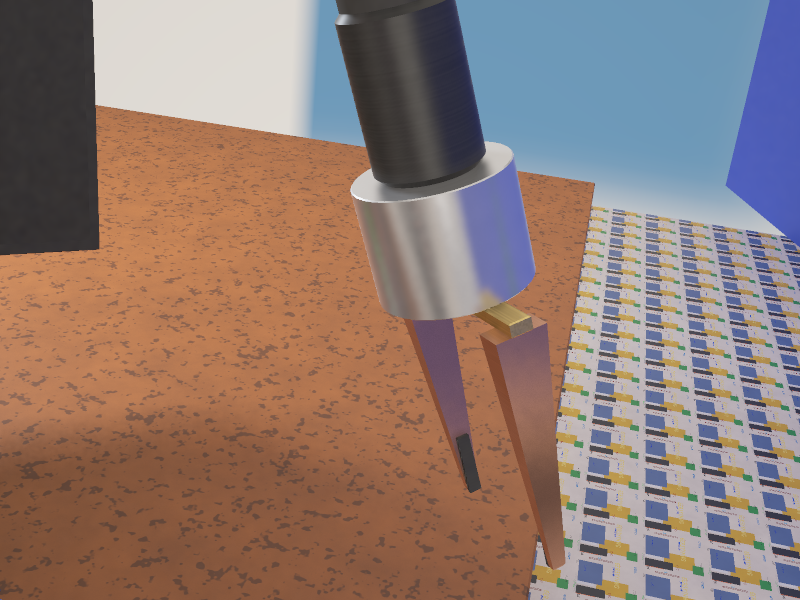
What distance is the spot at pixel 445,402 from the camera at? (in inches) Leave out the unit. Answer: 18.4
Tell me: the spot at pixel 347,150 or the spot at pixel 68,261, which is nearer the camera? Answer: spot at pixel 68,261
distance from camera to the spot at pixel 309,392? (in inches) Leave out the unit. Answer: 42.5
Measure the straight-line distance from the spot at pixel 309,392 to the spot at pixel 519,233. (in inches) Leave out the unit. Answer: 28.4
Could you estimate how far the spot at pixel 668,289 is from the camera? (in inches) Leave out the unit. Answer: 153.2
From where this photo was taken, how far away is the spot at pixel 487,226? (in inches) Leave out the unit. Answer: 14.6
Does the gap between the lens and the spot at pixel 519,233 exceed 40 inches? Answer: No
Length of the straight line joining the spot at pixel 68,261 and the spot at pixel 487,226? (in inches) Leave out the unit. Answer: 42.1
